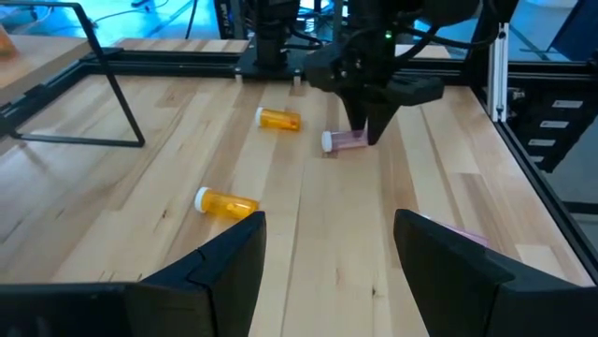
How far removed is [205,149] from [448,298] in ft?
1.279

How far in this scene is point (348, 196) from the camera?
0.354m

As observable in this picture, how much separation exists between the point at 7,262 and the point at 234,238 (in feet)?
1.149

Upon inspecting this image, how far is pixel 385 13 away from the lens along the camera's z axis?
1.008ft

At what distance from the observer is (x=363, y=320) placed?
25.2 cm

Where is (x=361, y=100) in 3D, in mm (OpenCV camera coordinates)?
(70, -84, 358)

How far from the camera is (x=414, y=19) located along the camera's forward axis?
0.290 metres

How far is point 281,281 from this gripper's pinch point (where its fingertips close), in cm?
18.9

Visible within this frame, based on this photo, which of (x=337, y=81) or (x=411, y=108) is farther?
(x=411, y=108)

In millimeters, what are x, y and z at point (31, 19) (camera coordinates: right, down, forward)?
(-2829, -1589, 3134)

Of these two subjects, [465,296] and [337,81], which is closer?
[465,296]

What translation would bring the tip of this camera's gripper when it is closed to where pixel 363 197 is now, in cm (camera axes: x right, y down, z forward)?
(6.2, 1.2, 24.2)

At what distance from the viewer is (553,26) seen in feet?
10.175

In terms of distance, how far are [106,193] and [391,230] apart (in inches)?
13.14

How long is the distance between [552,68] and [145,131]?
28.07 inches

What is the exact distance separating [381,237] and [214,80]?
0.427 meters

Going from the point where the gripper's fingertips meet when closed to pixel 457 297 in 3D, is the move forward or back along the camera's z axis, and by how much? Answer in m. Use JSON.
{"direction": "back", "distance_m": 0.040}

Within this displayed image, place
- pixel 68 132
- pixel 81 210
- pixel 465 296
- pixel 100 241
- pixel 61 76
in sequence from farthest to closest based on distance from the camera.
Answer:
pixel 61 76 → pixel 68 132 → pixel 81 210 → pixel 100 241 → pixel 465 296

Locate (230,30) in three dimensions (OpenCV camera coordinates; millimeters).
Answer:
(-551, -1079, 2305)

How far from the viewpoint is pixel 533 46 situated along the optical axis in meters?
2.799

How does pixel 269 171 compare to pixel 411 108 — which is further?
pixel 411 108

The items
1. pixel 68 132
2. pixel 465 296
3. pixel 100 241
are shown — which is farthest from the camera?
pixel 68 132

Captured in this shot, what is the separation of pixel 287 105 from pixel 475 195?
0.304 metres

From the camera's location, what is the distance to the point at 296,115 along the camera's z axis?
1.464 feet

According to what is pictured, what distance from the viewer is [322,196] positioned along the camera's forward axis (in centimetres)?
35.5

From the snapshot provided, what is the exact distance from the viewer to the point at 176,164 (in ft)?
1.300

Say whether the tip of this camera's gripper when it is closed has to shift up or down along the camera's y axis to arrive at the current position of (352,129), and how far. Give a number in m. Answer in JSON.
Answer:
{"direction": "up", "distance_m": 0.077}
